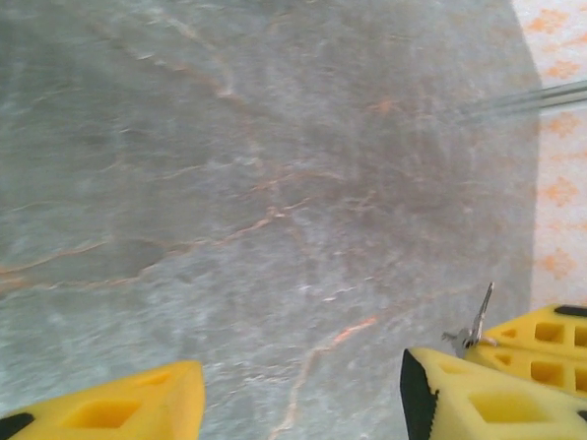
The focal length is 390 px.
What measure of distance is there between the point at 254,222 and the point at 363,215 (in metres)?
0.107

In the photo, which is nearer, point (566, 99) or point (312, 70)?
point (312, 70)

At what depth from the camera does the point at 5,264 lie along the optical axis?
0.128 m

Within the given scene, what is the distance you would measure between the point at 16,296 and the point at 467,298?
1.427ft

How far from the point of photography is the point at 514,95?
23.86 inches

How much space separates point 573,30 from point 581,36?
0.97 inches

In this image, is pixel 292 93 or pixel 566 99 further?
pixel 566 99

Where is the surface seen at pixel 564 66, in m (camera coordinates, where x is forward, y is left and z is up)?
(0.718, -0.508, 0.288)

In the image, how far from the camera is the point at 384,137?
12.15 inches

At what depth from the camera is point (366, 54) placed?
291 millimetres

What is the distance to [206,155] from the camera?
18.6 cm

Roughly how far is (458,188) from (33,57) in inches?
15.67

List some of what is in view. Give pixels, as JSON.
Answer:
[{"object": "key", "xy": [476, 324]}]

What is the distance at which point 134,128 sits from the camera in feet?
0.526

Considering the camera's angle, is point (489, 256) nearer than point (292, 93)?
No

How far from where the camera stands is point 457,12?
0.428 metres

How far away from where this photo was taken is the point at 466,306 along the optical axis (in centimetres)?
44.0

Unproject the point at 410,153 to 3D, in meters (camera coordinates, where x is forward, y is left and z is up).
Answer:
(0.340, -0.103, 0.059)
